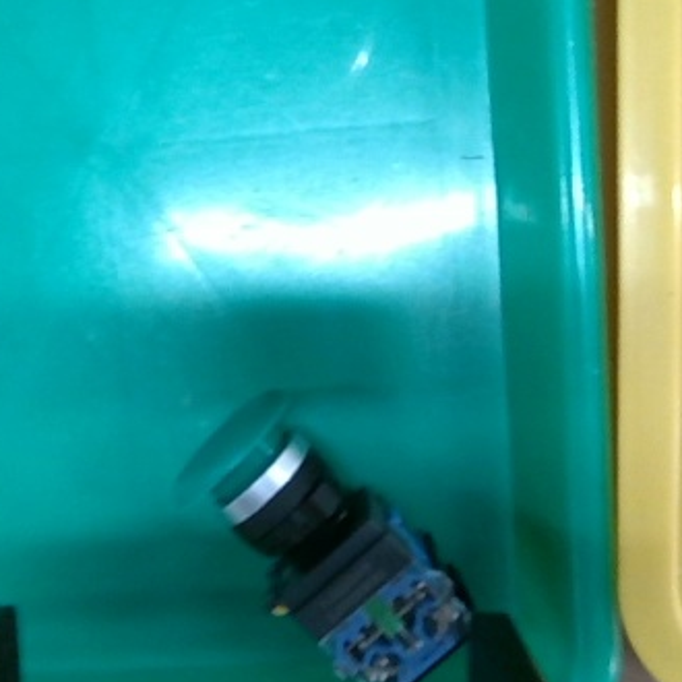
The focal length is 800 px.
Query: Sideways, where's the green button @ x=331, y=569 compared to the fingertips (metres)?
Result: 0.018 to the right
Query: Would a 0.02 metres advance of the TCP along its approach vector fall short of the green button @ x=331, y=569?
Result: Yes
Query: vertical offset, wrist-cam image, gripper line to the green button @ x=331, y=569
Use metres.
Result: 0.001 up
